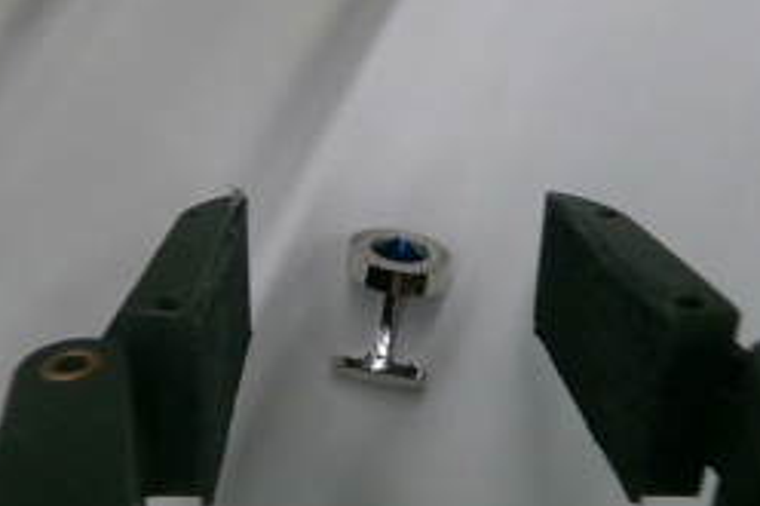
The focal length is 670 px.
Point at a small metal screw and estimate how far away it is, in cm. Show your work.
Location: (399, 262)
Endpoints: (379, 382), (403, 231)
Size in the image = √((403 - 379)² + (382 - 231)²) = 153 px
Actual size ≈ 2.9 cm
Distance from the camera = focal length × actual size / size in the image = 670 × 2.9 / 153 = 12.7 cm
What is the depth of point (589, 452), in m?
0.12
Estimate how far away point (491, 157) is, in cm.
13.7
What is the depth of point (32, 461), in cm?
5.4
